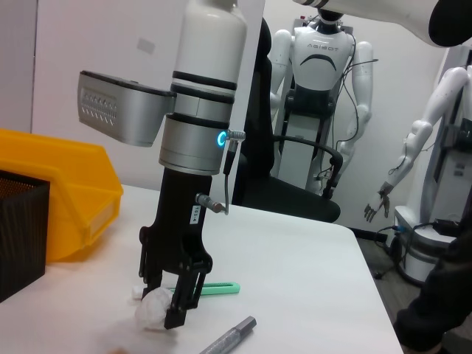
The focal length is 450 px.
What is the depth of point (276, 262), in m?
0.627
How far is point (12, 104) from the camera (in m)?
0.789
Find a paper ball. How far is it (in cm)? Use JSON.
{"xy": [153, 312], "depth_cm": 42.2}
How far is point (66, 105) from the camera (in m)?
0.849
